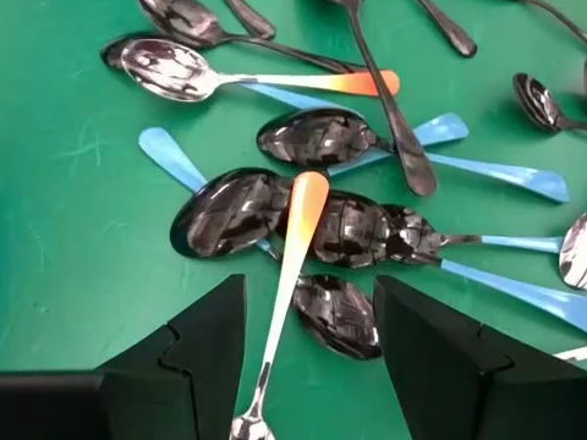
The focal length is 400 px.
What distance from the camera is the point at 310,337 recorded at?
19.4 centimetres

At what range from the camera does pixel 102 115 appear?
8.70 inches

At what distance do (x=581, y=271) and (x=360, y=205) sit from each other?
0.14 metres

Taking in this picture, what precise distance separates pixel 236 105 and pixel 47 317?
15.3cm

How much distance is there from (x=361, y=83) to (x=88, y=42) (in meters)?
0.17

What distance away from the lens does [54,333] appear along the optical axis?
173 millimetres

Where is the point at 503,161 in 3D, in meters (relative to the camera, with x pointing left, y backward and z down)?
(-0.135, -0.261, -0.037)

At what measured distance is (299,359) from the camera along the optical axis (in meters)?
0.19

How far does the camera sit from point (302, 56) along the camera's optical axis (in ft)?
0.86

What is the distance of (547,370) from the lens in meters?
0.06

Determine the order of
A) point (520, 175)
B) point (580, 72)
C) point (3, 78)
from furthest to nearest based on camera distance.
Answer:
1. point (580, 72)
2. point (520, 175)
3. point (3, 78)

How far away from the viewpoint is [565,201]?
254 mm

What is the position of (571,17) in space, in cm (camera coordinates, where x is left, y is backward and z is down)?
(-22.8, -33.5, -16.6)

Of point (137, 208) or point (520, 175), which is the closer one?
point (137, 208)

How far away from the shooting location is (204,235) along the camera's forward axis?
0.638ft

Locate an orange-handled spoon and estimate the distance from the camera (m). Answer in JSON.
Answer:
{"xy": [289, 264], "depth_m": 0.195}

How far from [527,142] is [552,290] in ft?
0.34

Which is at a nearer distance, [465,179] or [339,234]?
[339,234]
